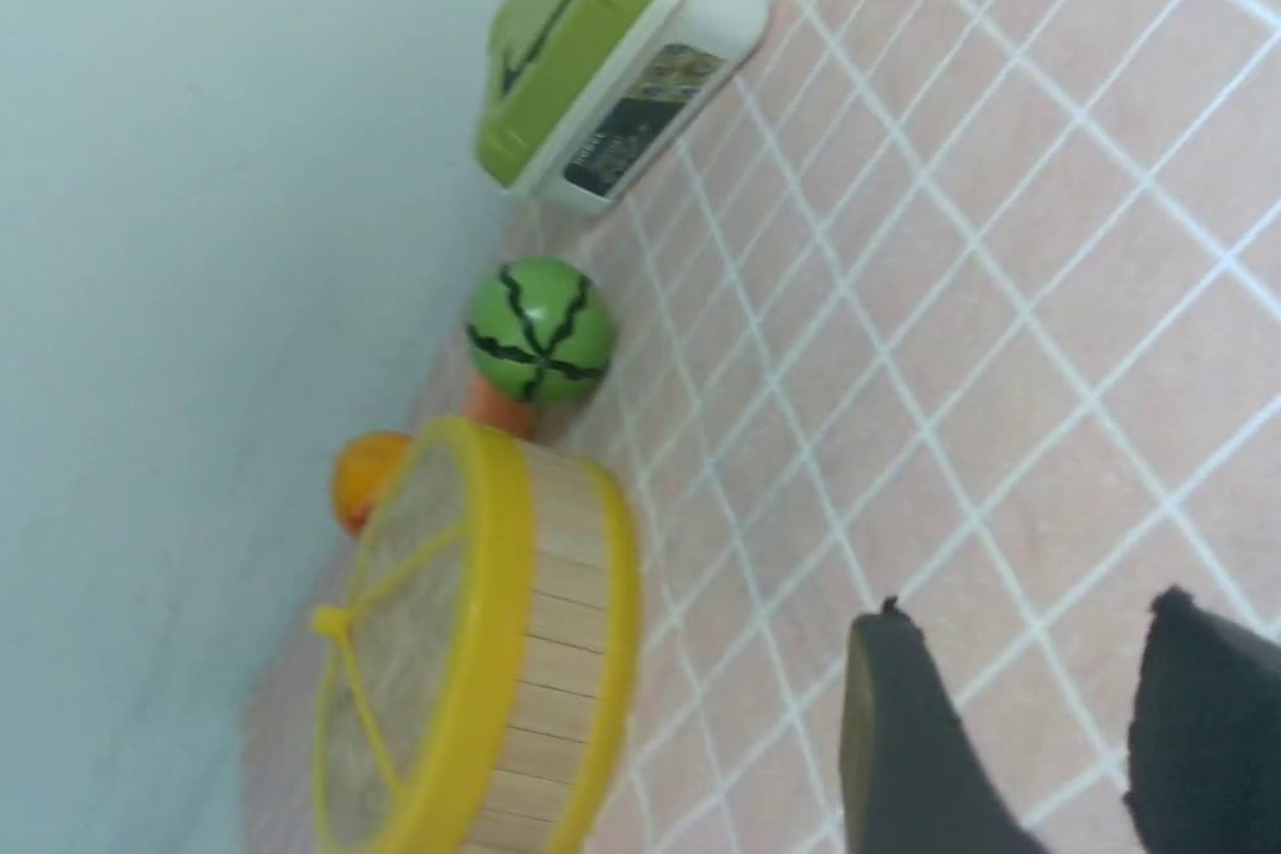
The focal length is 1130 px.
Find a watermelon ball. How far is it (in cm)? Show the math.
Location: (540, 328)
Edge pixels: (525, 260), (555, 403)
Size in pixels = sqrt((555 - 525)^2 + (403 - 260)^2) = 146 px
Physical size ≈ 7.6 cm
Distance from the camera = focal length * physical size / size in pixels = 1130 * 7.6 / 146 = 58.8 cm
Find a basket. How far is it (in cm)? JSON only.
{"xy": [484, 633], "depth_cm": 46.6}
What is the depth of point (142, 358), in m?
0.90
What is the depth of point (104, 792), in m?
1.23
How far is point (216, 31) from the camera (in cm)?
74.8
